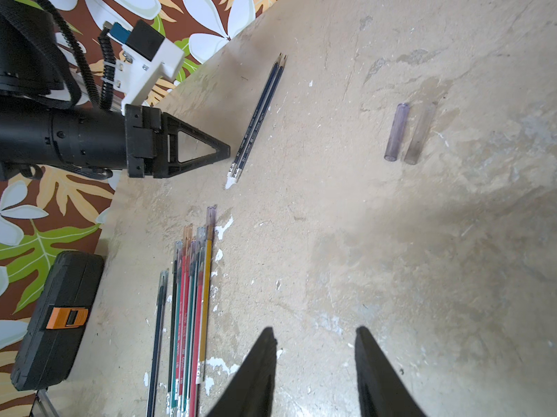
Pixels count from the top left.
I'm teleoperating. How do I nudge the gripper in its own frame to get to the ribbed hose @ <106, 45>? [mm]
left: 208, up: 118, forward: 211
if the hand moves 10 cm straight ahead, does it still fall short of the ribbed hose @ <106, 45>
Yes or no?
yes
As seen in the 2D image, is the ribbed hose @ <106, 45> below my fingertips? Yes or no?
no
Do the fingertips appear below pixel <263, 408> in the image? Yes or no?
no
